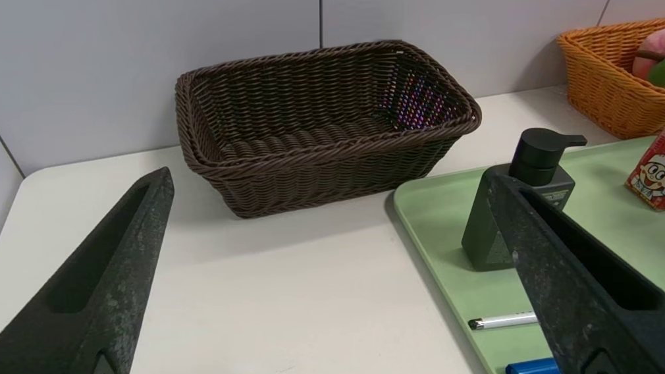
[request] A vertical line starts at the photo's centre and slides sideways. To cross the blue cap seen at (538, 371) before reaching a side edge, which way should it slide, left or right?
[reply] right
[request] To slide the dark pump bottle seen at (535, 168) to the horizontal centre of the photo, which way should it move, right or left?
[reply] left
